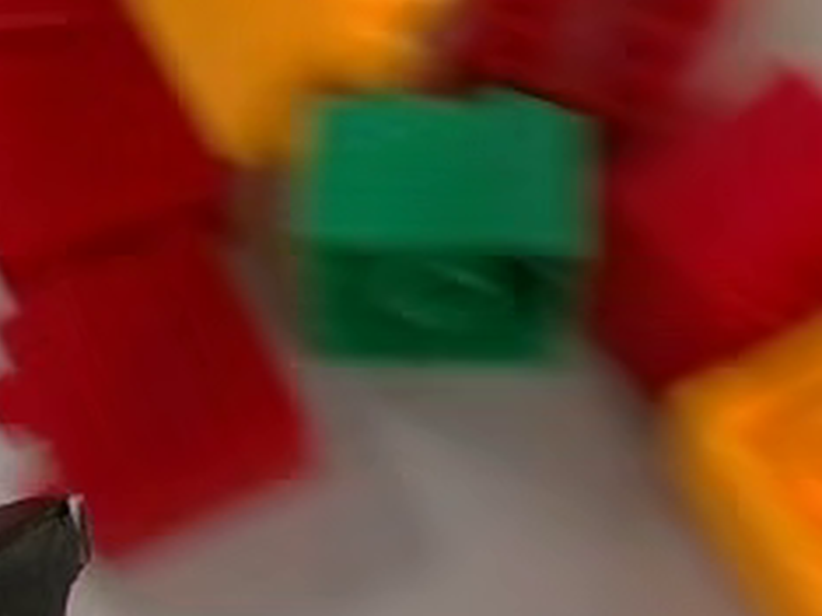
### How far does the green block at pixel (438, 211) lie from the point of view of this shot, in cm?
14.4

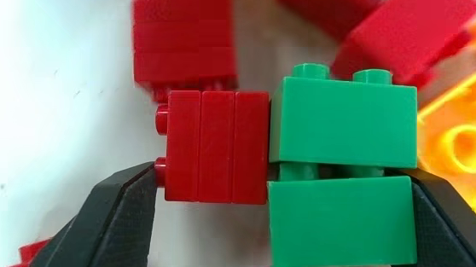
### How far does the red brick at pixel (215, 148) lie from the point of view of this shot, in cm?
9.1

